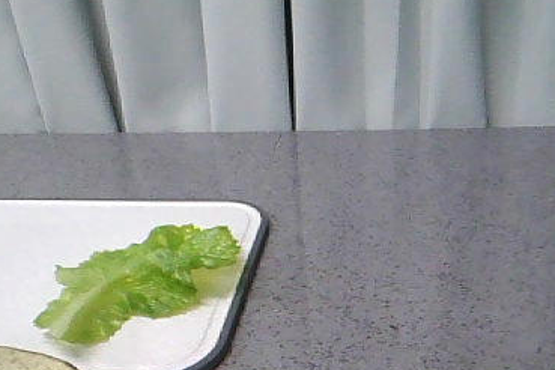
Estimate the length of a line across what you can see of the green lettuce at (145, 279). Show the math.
Real size ≈ 14.9 cm
Endpoints: (35, 324), (236, 243)
Size in the image = √((236 − 35)² + (324 − 243)²) = 217 px
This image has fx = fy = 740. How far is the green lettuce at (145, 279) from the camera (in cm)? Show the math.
Distance = focal length × real size ÷ size in the image = 740 × 14.9 ÷ 217 = 50.8 cm
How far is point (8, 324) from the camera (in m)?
0.51
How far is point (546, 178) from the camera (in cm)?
65.6
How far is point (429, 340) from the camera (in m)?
0.47
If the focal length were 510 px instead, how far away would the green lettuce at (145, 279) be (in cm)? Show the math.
Distance = focal length × real size ÷ size in the image = 510 × 14.9 ÷ 217 = 35.0 cm
